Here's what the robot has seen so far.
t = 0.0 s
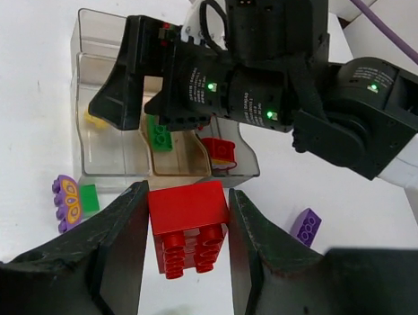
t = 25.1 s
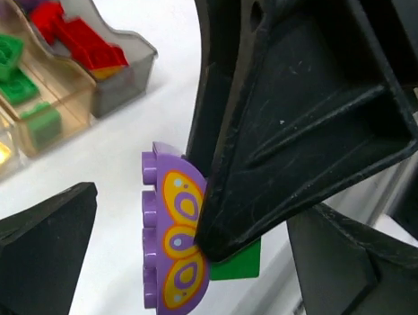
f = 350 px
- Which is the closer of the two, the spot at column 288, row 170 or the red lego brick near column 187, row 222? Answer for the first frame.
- The red lego brick near column 187, row 222.
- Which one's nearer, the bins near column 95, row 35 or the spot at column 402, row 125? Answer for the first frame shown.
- The spot at column 402, row 125.
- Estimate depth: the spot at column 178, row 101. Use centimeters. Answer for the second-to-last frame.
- ~33.2 cm.
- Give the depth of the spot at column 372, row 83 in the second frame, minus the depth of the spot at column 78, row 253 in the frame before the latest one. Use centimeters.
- 3.1 cm.
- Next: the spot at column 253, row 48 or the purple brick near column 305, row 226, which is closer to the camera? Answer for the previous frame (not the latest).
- The spot at column 253, row 48.
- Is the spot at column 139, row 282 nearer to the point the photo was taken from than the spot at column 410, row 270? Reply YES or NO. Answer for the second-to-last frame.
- NO.
